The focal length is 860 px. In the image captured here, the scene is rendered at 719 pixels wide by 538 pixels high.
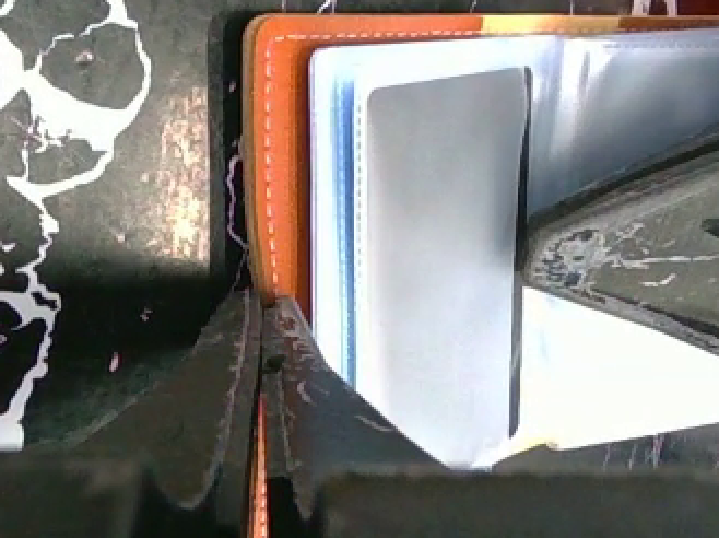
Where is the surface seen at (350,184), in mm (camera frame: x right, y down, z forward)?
(-2, -15, 150)

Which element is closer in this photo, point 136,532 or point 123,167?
point 136,532

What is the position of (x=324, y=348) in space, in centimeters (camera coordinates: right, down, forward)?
(-0.7, 1.4, 15.4)

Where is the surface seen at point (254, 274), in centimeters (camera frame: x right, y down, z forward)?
(-1.8, 0.1, 14.8)

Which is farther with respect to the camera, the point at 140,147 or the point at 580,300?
the point at 580,300

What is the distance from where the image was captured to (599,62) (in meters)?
0.186

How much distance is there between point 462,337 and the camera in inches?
7.08

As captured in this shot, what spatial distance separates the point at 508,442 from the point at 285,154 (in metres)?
0.094

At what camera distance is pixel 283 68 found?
140 millimetres

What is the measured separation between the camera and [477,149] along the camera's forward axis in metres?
0.171

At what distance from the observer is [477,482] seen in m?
0.035

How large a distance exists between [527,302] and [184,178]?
0.088 meters

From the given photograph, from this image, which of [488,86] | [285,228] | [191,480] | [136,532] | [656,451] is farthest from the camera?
[656,451]

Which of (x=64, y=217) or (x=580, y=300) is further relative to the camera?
(x=580, y=300)

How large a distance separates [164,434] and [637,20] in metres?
0.166

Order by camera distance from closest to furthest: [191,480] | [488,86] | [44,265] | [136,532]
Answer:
[136,532] → [191,480] → [44,265] → [488,86]

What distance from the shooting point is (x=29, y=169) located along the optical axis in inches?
4.71

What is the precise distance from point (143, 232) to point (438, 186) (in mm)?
59

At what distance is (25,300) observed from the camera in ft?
0.406

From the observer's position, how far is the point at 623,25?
0.203 m

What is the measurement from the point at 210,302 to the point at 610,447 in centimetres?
15.3

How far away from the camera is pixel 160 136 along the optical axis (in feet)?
0.438
